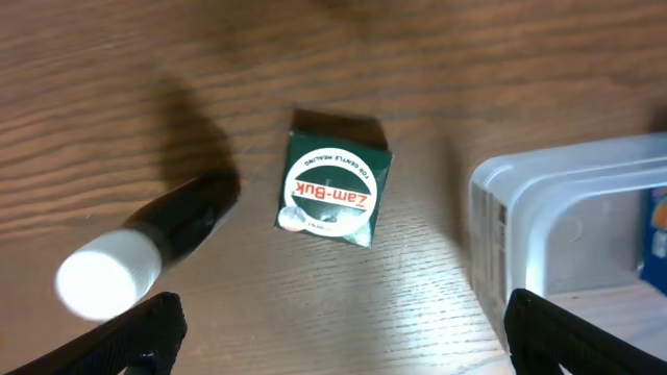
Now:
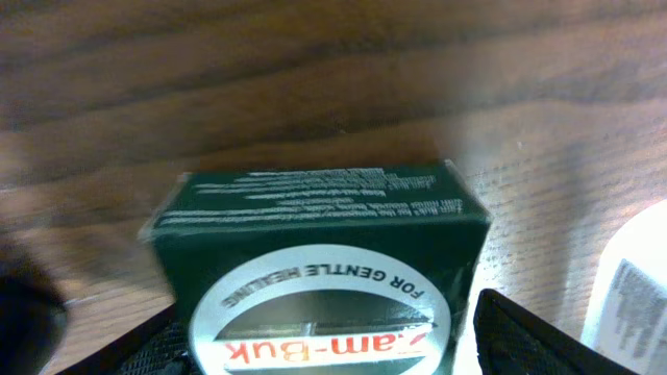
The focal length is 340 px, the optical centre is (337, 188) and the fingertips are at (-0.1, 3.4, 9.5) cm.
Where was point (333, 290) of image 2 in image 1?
[340, 167]
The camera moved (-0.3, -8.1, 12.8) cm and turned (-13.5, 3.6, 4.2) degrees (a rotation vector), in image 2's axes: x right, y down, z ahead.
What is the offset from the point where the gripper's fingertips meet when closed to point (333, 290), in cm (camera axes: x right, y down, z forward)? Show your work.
Match in image 1: (340, 167)
Lens distortion: small
With the camera's turn undone = (340, 167) rotated by (13.5, -3.6, -4.2) degrees = (314, 84)
Disparity in y = 84 - 290 = -206 px
Pixels from centre = 84 - 188 = -104 px
Depth = (focal length × move down - pixels from centre × move ahead) / disparity = (340 × (-8.1) - (-104) × 12.8) / (-206) = (-2754 - (-1331.2)) / (-206) = -1422.8 / (-206) = 6.9 cm
Right of the camera = (x - centre x) × depth / focal length = (333 - 337) × 6.9 / 340 = -0.1 cm
Down from the camera = (y - centre y) × depth / focal length = (290 - 188) × 6.9 / 340 = 2.1 cm
From the fingertips = (right, down, depth) - fingertips = (-0.1, 2.1, 6.9) - (-0.1, 3.4, 9.5) = (0.0, -1.3, -2.6) cm
Between the fingers? no
